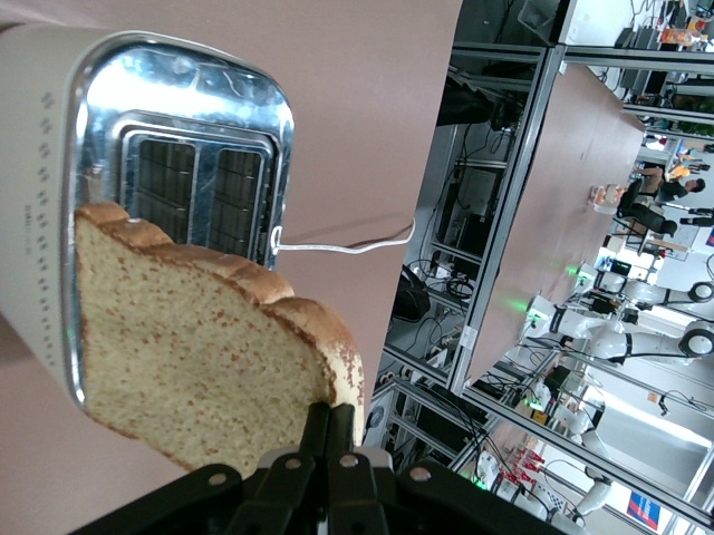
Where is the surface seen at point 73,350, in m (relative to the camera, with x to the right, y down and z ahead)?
(-0.168, 0.048, 0.250)

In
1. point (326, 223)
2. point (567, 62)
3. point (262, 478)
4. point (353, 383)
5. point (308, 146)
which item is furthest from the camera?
point (567, 62)

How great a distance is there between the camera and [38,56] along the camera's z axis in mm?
240

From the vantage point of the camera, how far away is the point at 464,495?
100 millimetres

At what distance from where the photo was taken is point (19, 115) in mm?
250

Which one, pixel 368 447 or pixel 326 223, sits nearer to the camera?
pixel 368 447

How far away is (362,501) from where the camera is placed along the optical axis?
9.3cm

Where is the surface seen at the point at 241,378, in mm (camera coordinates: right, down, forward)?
(-48, 45, 176)

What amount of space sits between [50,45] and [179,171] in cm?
9.4

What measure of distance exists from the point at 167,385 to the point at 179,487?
10.8 centimetres

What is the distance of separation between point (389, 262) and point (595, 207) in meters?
2.030

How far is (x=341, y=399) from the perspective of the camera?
152 millimetres

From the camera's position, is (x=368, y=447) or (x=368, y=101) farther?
(x=368, y=101)

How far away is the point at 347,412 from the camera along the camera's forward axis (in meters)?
0.149

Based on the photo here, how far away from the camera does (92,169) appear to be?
0.733 ft

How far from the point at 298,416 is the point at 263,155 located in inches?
8.05

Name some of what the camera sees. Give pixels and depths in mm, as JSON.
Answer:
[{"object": "toaster", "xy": [68, 167], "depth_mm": 219}, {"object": "bread", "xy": [190, 356], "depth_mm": 191}]

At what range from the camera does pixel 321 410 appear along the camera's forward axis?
0.492ft
